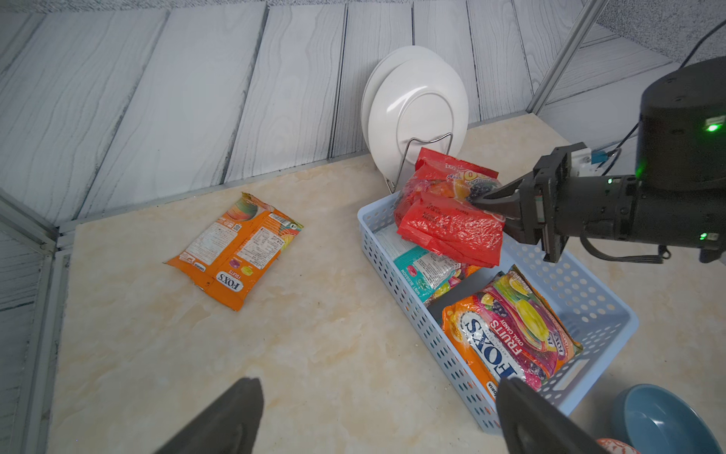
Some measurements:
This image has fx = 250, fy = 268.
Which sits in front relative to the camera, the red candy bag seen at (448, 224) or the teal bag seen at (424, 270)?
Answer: red candy bag
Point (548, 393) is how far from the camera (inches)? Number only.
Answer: 12.1
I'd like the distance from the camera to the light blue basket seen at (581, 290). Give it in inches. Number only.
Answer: 15.1
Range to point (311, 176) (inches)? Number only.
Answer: 20.5
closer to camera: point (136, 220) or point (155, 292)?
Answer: point (155, 292)
